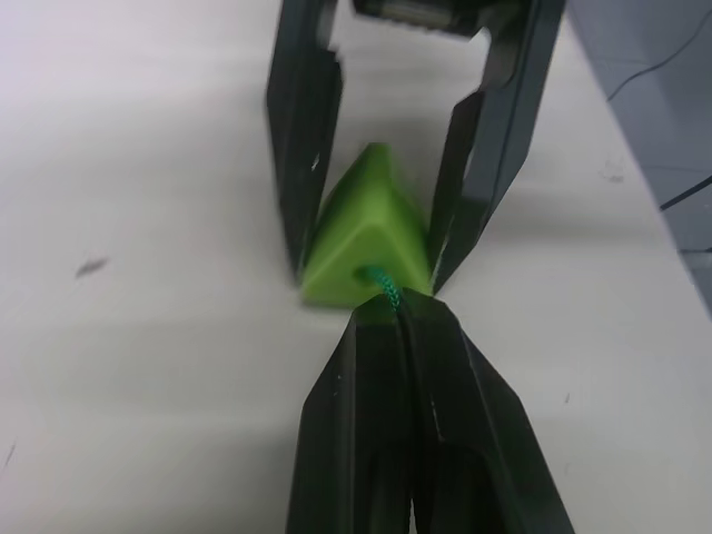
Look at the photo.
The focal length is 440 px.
- How far does the camera sit from the spot at (x=450, y=193) (inches)? Leave out the unit.
= 4.1
- How far into the scene is the spot at (x=472, y=102), counting from the camera (inches)? Leave out the unit.
= 4.0
- Depth of the spot at (x=401, y=22) from the viewer (inches)? Leave out the unit.
= 4.9
- what is distance of the spot at (x=616, y=127) to the camera
(Unit: inches) Leave out the unit.
= 6.3
- Find the real distance, not the image one, between the spot at (x=616, y=127) and the spot at (x=472, y=102). (Unit: inches) Leave out the unit.
= 3.6
